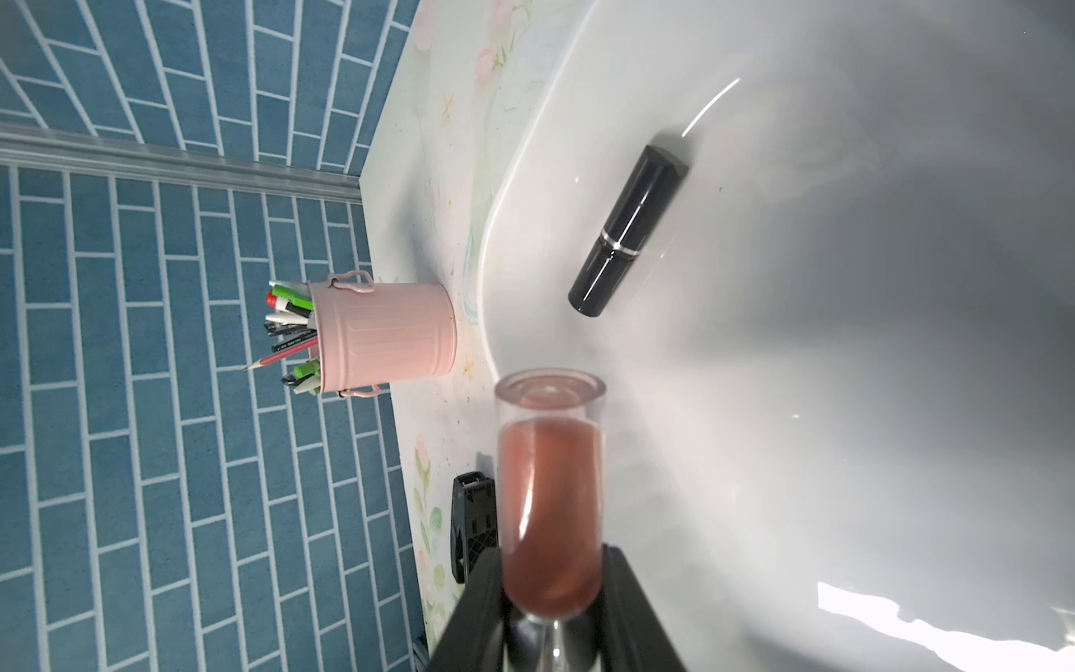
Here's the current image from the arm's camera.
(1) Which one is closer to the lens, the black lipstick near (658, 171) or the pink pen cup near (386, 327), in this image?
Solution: The black lipstick.
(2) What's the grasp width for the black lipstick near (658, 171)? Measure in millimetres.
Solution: 19 millimetres.
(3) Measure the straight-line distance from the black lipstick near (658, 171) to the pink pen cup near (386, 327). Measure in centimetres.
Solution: 26.6 centimetres.
